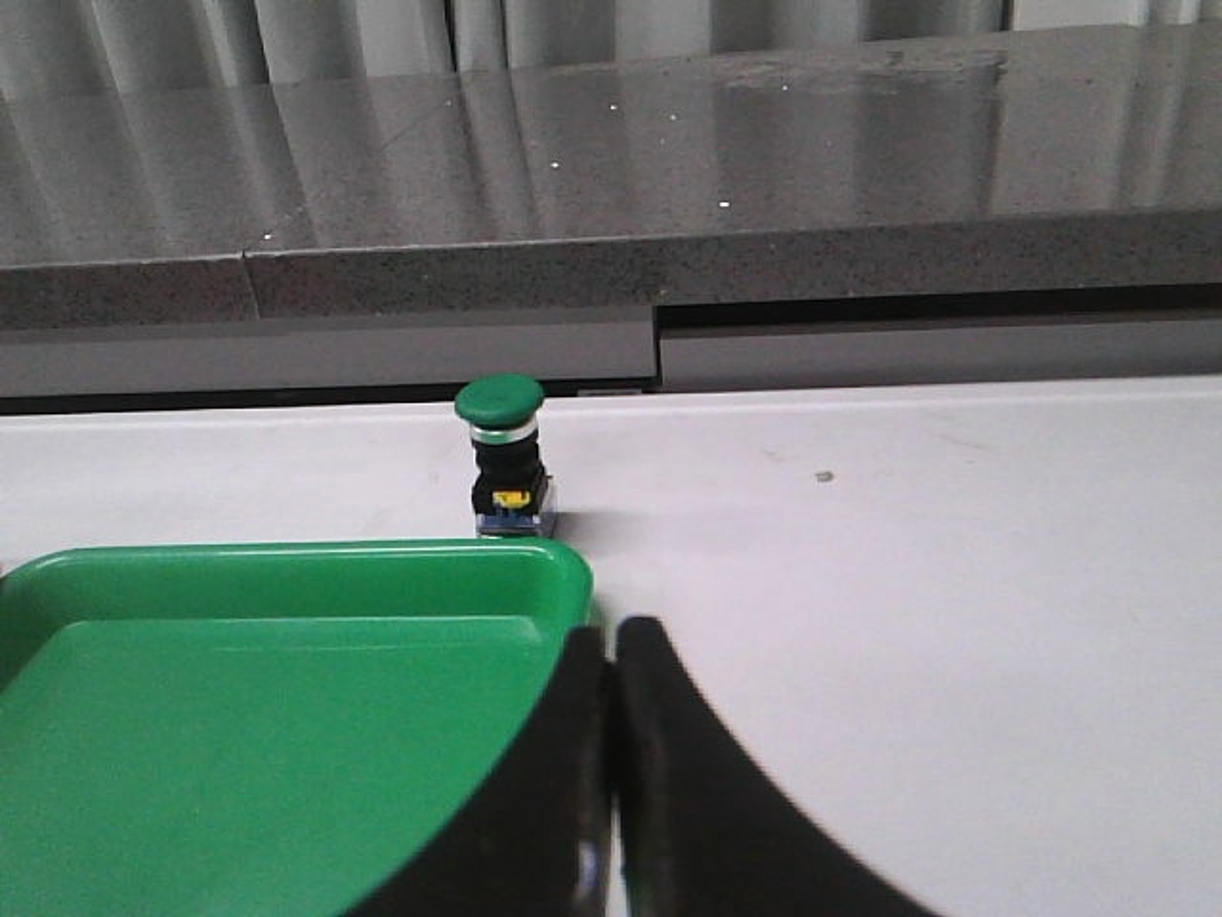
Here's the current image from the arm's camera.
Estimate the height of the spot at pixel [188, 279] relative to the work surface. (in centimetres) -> 8.8
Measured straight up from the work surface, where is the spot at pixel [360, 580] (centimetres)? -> 1.8
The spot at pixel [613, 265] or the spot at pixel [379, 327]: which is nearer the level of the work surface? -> spot at pixel [379, 327]
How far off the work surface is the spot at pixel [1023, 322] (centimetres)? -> 3.3
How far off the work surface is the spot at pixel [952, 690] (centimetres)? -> 0.0
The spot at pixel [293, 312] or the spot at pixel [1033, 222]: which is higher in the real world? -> spot at pixel [1033, 222]
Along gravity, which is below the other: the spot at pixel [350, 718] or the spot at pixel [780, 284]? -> spot at pixel [350, 718]
